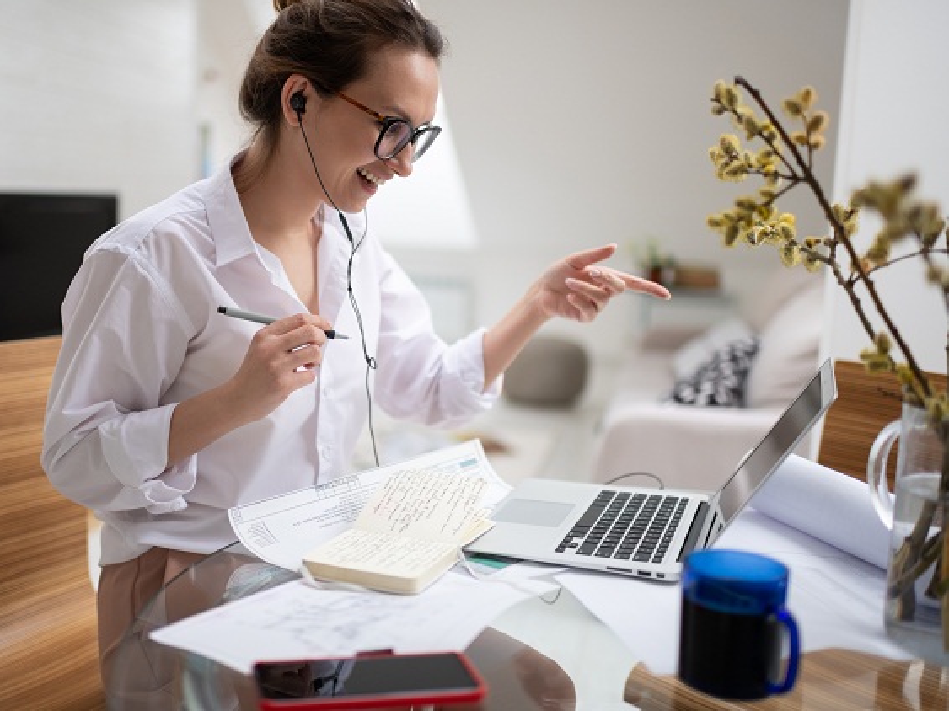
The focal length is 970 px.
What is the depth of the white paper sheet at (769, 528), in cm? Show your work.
Opposite edges: (555, 576), (887, 554)
Physical span ≈ 35.0 cm
Apparent span = √((887 − 555)² + (576 − 554)²) = 333 px
Distance from the camera = focal length × physical span ÷ apparent span = 970 × 35.0 ÷ 333 = 102.0 cm
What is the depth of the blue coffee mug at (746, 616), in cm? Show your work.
Opposite edges: (738, 549), (738, 700)
Physical span ≈ 11.6 cm
Apparent span = 700 − 549 = 151 px
Distance from the camera = focal length × physical span ÷ apparent span = 970 × 11.6 ÷ 151 = 74.5 cm
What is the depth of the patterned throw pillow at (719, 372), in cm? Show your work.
Opposite edges: (669, 399), (757, 338)
Physical span ≈ 37.7 cm
Apparent span = √((757 − 669)² + (399 − 338)²) = 107 px
Distance from the camera = focal length × physical span ÷ apparent span = 970 × 37.7 ÷ 107 = 341.8 cm
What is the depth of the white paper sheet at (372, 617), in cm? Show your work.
Opposite edges: (149, 635), (544, 592)
Physical span ≈ 35.0 cm
Apparent span = √((544 − 149)² + (635 − 592)²) = 397 px
Distance from the camera = focal length × physical span ÷ apparent span = 970 × 35.0 ÷ 397 = 85.5 cm
